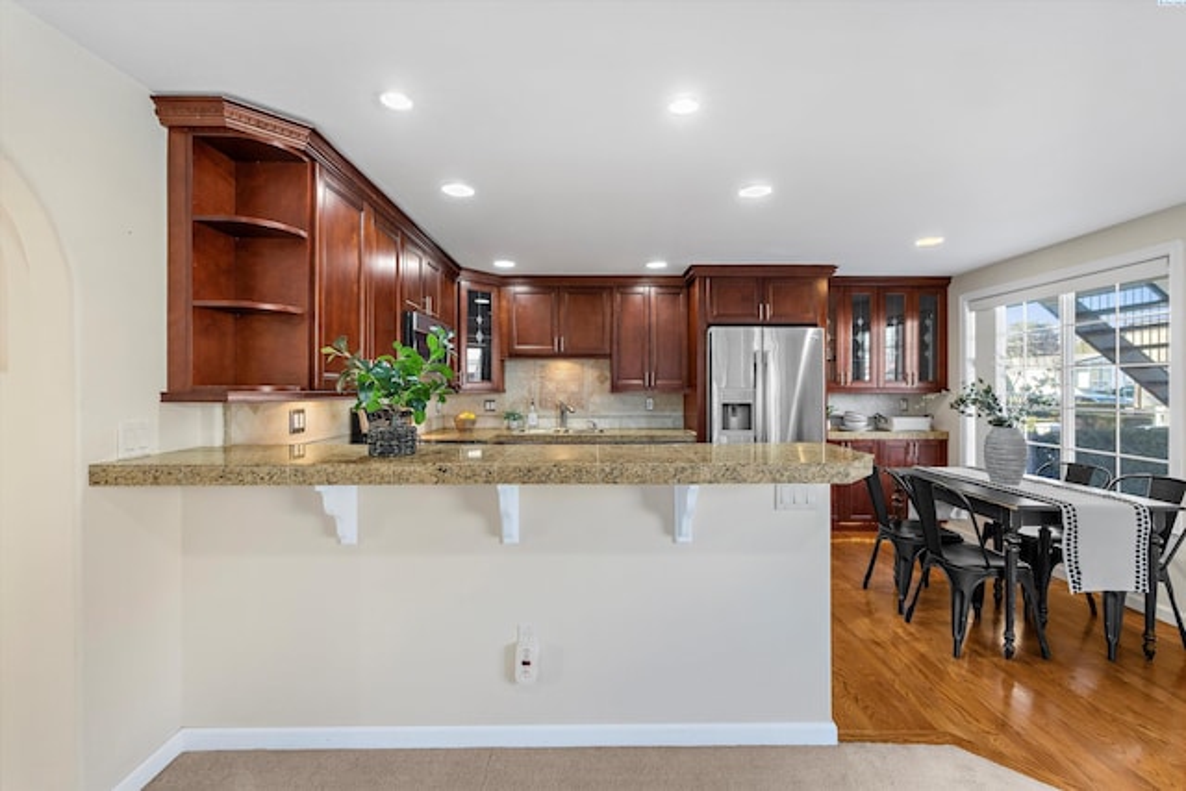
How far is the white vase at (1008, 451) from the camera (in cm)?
322.5
